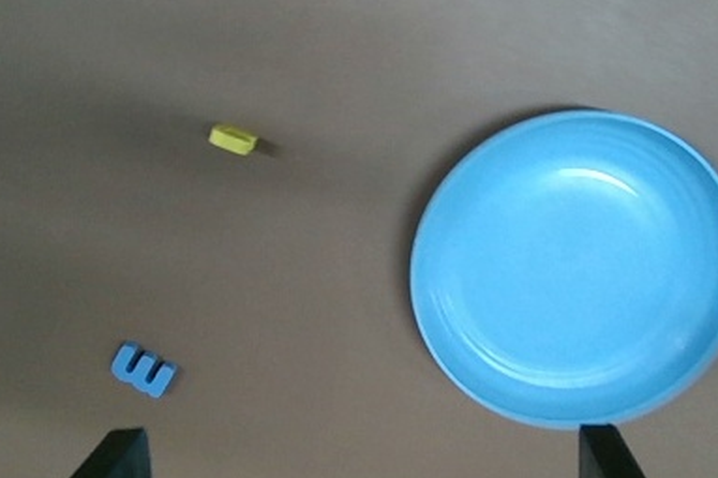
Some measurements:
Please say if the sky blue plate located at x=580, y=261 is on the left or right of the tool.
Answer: right
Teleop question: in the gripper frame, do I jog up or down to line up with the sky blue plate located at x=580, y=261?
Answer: down
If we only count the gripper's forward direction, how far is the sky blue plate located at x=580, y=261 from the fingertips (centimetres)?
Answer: about 27.8 cm
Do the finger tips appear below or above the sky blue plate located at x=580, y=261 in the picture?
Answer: below
